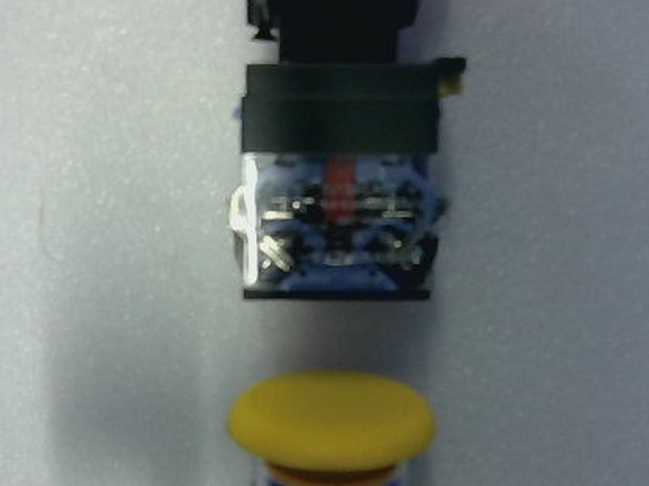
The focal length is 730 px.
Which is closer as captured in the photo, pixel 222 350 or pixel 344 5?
pixel 344 5

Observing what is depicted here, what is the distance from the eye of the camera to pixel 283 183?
13.5cm

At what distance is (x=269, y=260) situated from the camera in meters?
0.14

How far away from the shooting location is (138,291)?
6.61 inches

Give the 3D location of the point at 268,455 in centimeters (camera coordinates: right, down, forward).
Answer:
(-1.1, 4.0, 13.8)

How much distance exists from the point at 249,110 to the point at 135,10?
4.9 centimetres

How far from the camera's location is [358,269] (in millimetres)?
137

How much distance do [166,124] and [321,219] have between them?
0.05m

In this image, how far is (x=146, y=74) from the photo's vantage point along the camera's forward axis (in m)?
0.16

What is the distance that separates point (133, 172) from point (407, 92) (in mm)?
68

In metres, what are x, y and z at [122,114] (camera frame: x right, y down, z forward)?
(-0.045, -0.028, 0.163)

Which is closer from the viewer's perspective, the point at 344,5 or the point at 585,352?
the point at 344,5

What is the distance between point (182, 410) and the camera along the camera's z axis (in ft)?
0.56

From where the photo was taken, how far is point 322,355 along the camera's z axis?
16.9 centimetres

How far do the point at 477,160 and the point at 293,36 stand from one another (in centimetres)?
5.2

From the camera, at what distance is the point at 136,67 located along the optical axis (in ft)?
0.53

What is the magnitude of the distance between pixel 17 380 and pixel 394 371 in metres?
0.09

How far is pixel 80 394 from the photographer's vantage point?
0.17 metres

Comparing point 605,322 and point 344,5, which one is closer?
point 344,5

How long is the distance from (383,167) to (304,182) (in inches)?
0.58

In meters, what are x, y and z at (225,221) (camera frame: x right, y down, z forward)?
(-0.022, -0.005, 0.165)
